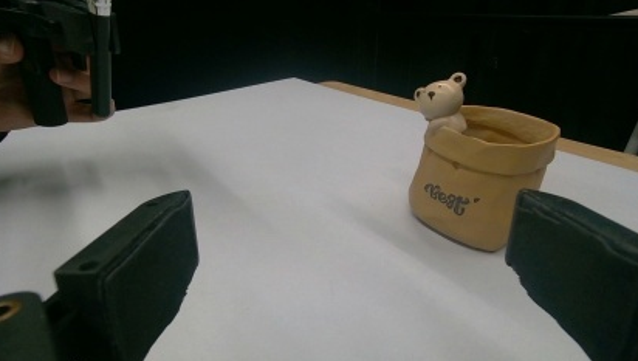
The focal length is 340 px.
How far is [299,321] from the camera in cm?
18.3

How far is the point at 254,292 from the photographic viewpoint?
0.202 metres

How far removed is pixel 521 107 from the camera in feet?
5.399

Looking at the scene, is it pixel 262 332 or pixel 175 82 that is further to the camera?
pixel 175 82

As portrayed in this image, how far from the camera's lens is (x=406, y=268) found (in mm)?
216

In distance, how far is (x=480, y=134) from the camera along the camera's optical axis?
0.832 feet

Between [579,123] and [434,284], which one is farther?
[579,123]

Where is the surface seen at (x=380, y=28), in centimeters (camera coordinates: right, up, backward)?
(26.9, 66.7, -147.3)

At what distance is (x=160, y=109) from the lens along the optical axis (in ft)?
1.790

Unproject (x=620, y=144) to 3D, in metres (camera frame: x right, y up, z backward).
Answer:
(1.378, 0.163, -1.524)

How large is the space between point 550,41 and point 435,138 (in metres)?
1.683

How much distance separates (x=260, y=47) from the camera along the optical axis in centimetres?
116.7

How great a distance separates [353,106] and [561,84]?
1558 millimetres

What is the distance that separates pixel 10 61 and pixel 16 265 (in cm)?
14.2

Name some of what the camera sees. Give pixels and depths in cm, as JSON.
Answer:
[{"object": "pot", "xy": [480, 177], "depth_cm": 20.2}]

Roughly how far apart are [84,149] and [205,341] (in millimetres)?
344

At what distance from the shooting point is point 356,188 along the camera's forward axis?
307 mm

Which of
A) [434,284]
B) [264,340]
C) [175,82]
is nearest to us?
[264,340]
